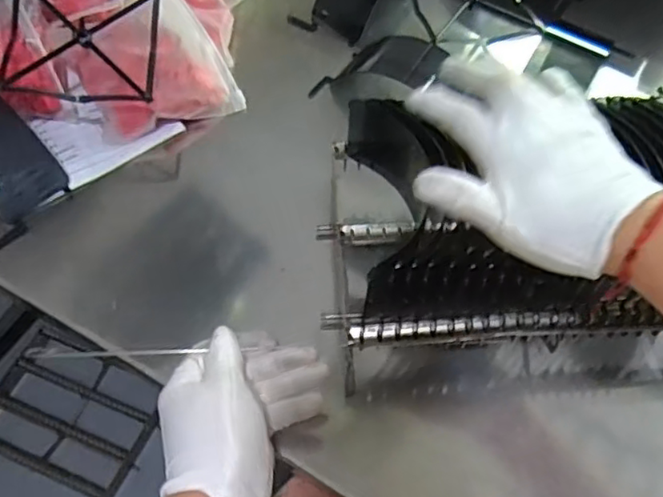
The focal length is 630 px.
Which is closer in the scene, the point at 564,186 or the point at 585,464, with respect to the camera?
the point at 564,186

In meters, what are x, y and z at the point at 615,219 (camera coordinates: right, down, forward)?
(0.151, -0.015, 0.324)

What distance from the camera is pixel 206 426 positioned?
14.26 inches

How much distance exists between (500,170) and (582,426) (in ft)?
2.747

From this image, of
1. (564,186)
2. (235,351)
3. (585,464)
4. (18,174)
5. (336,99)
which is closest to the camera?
(564,186)

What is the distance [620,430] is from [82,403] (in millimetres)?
1020

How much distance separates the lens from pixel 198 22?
62.0cm

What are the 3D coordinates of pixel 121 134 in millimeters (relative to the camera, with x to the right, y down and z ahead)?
(-192, -105, 588)

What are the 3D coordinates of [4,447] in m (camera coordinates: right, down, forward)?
(-0.608, 0.372, 1.216)

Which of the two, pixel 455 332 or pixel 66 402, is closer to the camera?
pixel 455 332

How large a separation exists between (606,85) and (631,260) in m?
0.457

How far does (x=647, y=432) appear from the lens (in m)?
0.974

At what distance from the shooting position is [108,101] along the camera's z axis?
1.900 ft

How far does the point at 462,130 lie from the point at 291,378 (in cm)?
19.5

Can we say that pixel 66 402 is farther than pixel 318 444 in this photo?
Yes

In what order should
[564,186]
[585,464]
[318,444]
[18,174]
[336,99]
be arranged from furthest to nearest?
[585,464]
[336,99]
[18,174]
[318,444]
[564,186]

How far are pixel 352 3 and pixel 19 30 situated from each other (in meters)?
0.324

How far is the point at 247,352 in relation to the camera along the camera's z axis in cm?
42.8

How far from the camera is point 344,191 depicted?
602 millimetres

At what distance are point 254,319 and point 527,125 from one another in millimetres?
799

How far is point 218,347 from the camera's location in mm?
413

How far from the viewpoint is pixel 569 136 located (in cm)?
36.3

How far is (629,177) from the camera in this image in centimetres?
34.6
